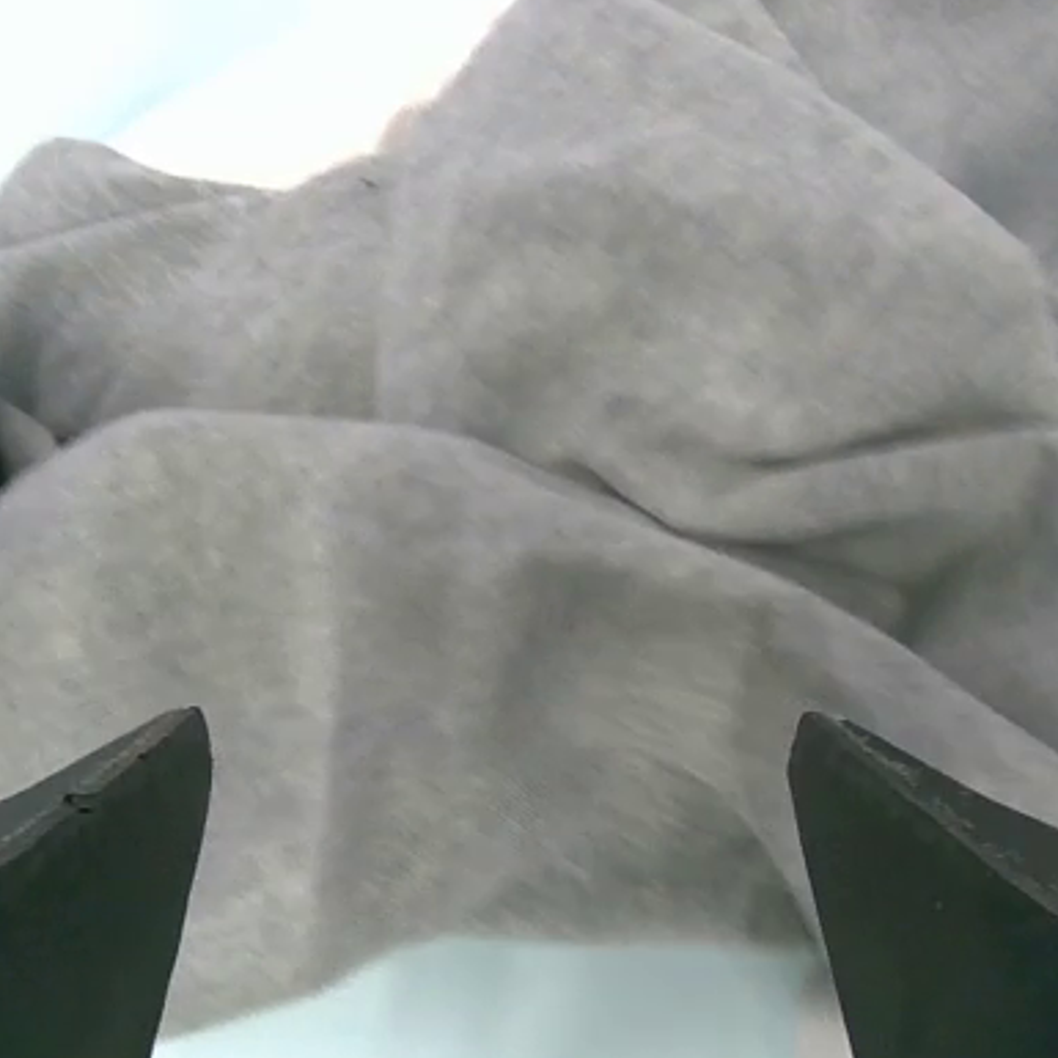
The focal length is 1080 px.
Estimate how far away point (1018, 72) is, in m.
0.20
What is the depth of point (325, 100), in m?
0.27
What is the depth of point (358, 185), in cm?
22.9
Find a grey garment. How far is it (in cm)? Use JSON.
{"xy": [781, 353], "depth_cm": 19.1}
